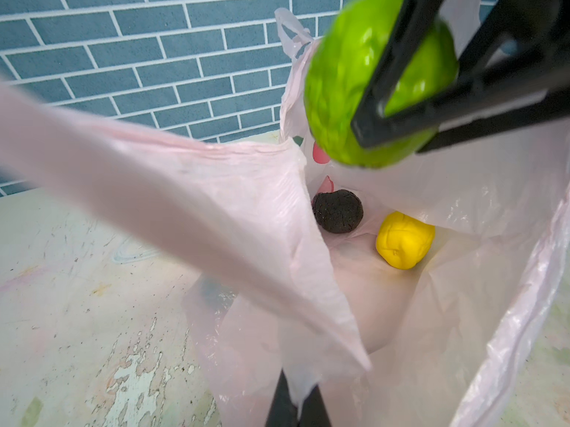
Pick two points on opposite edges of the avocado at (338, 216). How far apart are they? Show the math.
Actual size: about 5.4 cm
Edge pixels: (335, 191), (341, 233)
Size in the image = sqrt((341 - 335)^2 + (233 - 191)^2) = 42 px
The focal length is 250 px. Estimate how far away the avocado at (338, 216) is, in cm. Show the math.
Depth = focal length * actual size / size in the image = 250 * 5.4 / 42 = 32.1 cm
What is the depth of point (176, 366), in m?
0.264
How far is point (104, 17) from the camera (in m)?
0.448
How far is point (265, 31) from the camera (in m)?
0.555
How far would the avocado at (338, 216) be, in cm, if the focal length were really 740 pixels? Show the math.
Depth = focal length * actual size / size in the image = 740 * 5.4 / 42 = 95.1 cm
